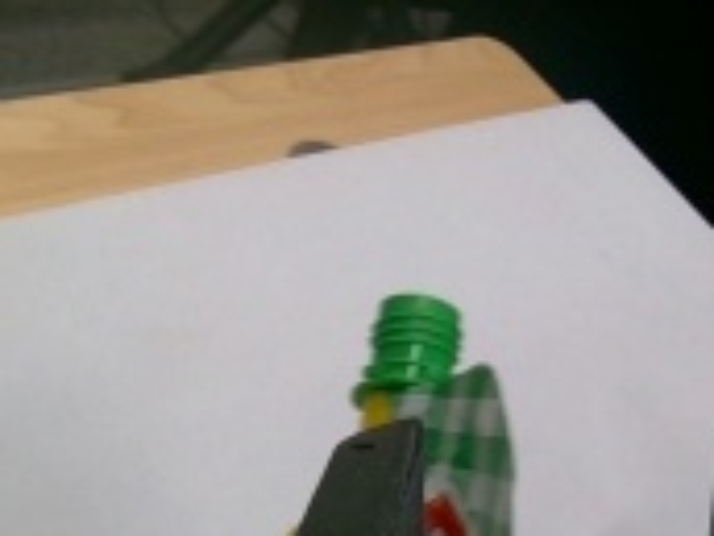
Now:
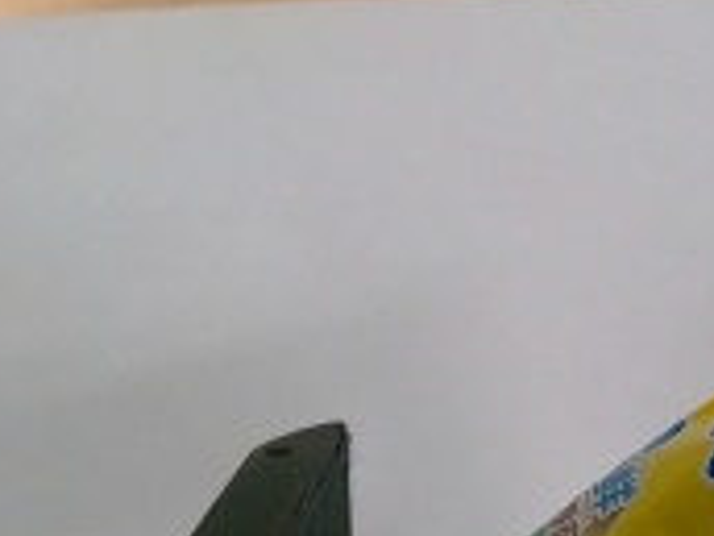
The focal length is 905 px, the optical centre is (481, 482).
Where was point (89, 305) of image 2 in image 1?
out of view
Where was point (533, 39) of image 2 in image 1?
[212, 219]
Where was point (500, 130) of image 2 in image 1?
[176, 312]
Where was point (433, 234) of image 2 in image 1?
[107, 422]
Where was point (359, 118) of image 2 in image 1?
[30, 324]
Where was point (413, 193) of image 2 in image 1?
[86, 386]
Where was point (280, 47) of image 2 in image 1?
out of view
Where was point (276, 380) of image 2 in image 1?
out of view
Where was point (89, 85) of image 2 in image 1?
out of view
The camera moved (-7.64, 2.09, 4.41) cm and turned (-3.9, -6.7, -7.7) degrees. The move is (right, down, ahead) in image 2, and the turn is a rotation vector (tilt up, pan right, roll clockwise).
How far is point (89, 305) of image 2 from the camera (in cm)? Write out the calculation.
In image 1: out of view, so can't triangulate
Estimated depth ≈ 23.2 cm
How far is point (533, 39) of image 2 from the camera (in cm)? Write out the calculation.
In image 1: (212, 219)
Lens distortion: small
Corrected for the turn = (212, 219) rotated by (3.9, 6.7, 7.7) degrees = (360, 132)
Shift in x = 360 − 533 = -173 px
Pixels from centre = 360 − 481 = -121 px
Depth = (focal length × move right − pixels from centre × move ahead) ÷ shift = (905 × (-7.64) − (-121) × 4.41) ÷ (-173) = (-6914.2 − (-533.61)) ÷ (-173) = -6380.59 ÷ (-173) = 36.9 cm
